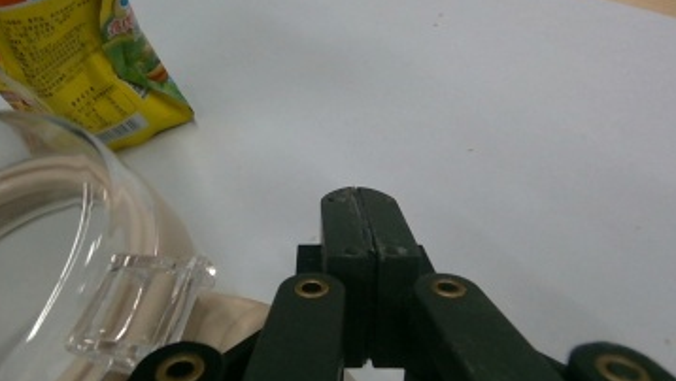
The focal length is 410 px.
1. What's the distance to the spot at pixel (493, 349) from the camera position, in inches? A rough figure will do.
2 inches
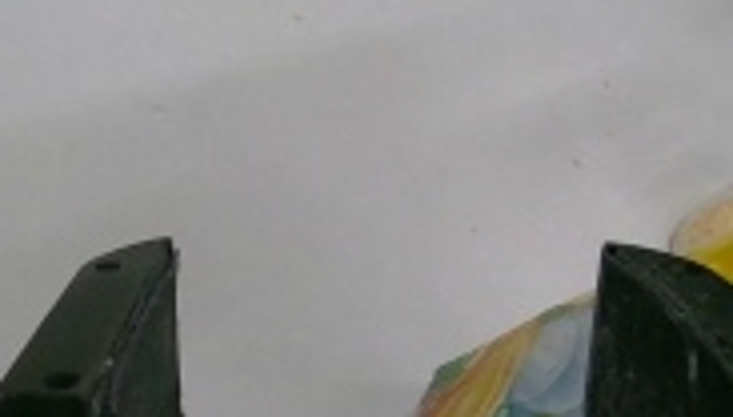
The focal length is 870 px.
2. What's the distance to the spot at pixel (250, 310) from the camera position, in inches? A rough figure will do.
9 inches
